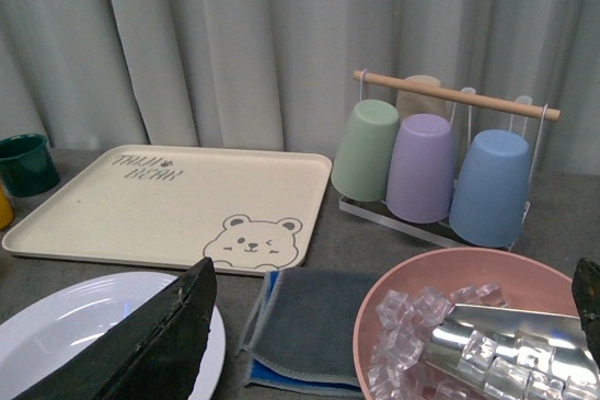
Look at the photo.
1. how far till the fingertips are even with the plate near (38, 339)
around 190 mm
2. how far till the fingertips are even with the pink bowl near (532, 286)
around 198 mm
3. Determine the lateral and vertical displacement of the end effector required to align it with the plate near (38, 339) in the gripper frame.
295 mm to the left; 262 mm down
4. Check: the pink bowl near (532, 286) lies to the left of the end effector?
nope
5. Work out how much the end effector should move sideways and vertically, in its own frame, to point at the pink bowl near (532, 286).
148 mm to the right; 202 mm down
